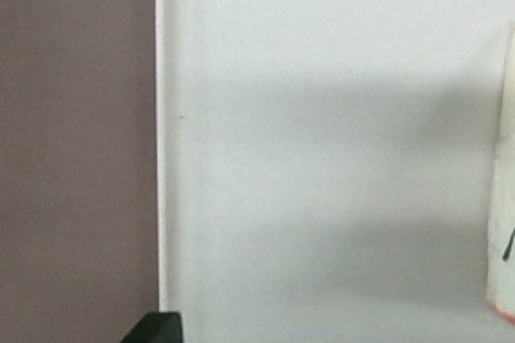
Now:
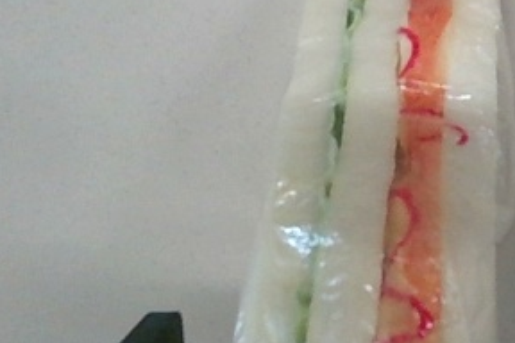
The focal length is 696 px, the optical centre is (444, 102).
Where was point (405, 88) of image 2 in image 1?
out of view
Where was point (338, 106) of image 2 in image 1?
out of view
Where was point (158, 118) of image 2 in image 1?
[379, 162]
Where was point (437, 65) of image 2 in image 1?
out of view
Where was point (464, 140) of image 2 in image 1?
out of view
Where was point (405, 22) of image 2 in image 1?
out of view
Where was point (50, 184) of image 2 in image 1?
[299, 210]
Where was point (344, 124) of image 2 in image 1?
out of view
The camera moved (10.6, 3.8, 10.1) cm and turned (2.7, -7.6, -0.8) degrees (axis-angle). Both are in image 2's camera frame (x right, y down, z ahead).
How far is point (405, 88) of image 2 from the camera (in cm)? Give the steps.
Match in image 1: out of view, so can't triangulate
Depth by eye ≈ 16.2 cm
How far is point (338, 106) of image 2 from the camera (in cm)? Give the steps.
Match in image 1: out of view, so can't triangulate
Depth by eye ≈ 16.1 cm
